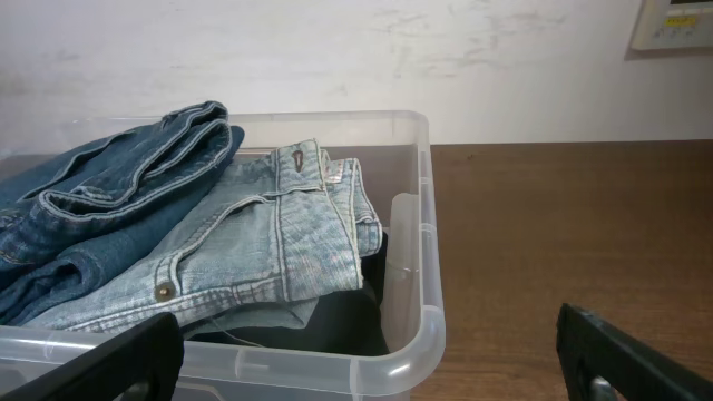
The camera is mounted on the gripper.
How much farther forward along the approach axis is the dark garment near (93, 206) than the fingertips? A rough figure will do.

approx. 105 millimeters

How far should the end effector advance along its axis to be level with the container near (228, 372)? A rough figure will do.

approx. 19 millimeters

Give the two-axis move, ignoring depth, that centers the gripper on the container. A rough figure will do.

left by 44 millimeters / down by 39 millimeters

